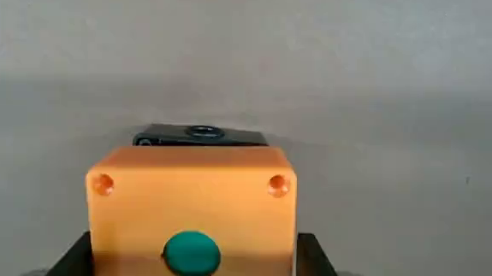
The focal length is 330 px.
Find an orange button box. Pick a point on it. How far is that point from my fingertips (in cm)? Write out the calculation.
Where the fingertips would meet: at (202, 237), depth ~ 15.6 cm
Orange button box: at (192, 237), depth ~ 12.2 cm
Ahead = object depth - fingertip depth = 12.2 - 15.6 = -3.4 cm
Right of the fingertips ~ -0.2 cm
Down from the fingertips ~ -1.1 cm
Distance = sqrt(ahead**2 + right**2 + down**2) = sqrt((-3.4)**2 + (-0.2)**2 + (-1.1)**2) = 3.6 cm
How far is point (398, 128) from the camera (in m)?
0.19
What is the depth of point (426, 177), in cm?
20.0
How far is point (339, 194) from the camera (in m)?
0.20
